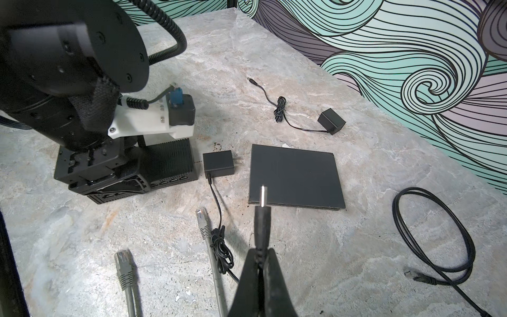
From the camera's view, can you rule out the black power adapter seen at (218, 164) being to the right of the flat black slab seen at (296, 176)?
yes

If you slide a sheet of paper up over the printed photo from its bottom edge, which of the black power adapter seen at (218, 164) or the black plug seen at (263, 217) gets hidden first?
the black plug

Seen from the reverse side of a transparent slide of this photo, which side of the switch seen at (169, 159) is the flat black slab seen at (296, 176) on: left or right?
left

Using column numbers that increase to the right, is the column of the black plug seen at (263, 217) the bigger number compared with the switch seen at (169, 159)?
yes

